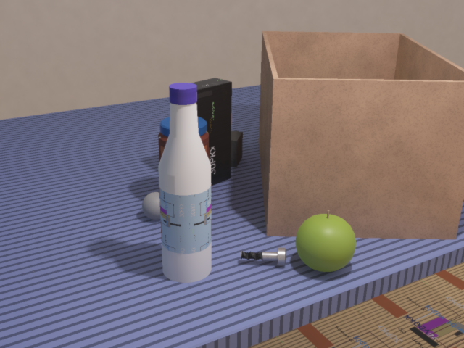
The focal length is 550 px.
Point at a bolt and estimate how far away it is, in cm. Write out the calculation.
Position in the image: (267, 256)
Endpoints: (241, 256), (285, 256)
Size in pixels = 285 - 241 = 44 px
Real size ~ 5.5 cm
Depth = focal length * real size / size in pixels = 550 * 5.5 / 44 = 68.8 cm
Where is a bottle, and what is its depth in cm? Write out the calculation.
Position in the image: (185, 192)
Endpoints: (184, 83), (184, 282)
Size in pixels = 282 - 83 = 199 px
Real size ~ 23.5 cm
Depth = focal length * real size / size in pixels = 550 * 23.5 / 199 = 64.9 cm
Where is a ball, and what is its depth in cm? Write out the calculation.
Position in the image: (151, 206)
Endpoints: (151, 193), (151, 218)
Size in pixels = 218 - 193 = 25 px
Real size ~ 3.6 cm
Depth = focal length * real size / size in pixels = 550 * 3.6 / 25 = 79.2 cm
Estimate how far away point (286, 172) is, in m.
0.725
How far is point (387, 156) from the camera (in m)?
0.714
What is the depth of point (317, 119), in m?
0.696
